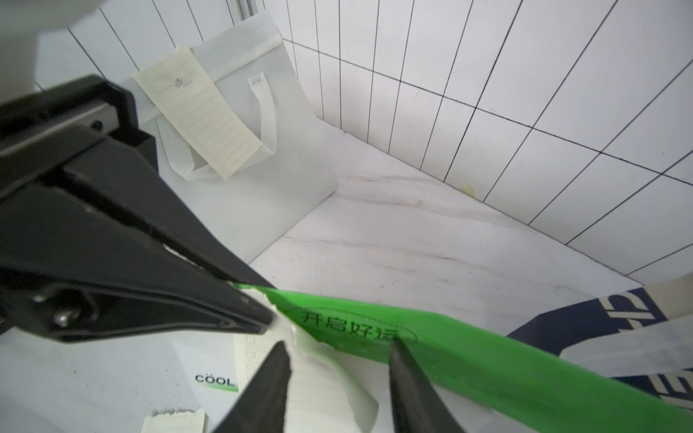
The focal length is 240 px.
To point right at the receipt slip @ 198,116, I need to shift 167 millimeters to the left and 59 millimeters up.
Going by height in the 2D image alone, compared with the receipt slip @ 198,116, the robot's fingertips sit lower.
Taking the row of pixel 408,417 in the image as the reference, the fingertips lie above it.
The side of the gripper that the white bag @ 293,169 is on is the left.
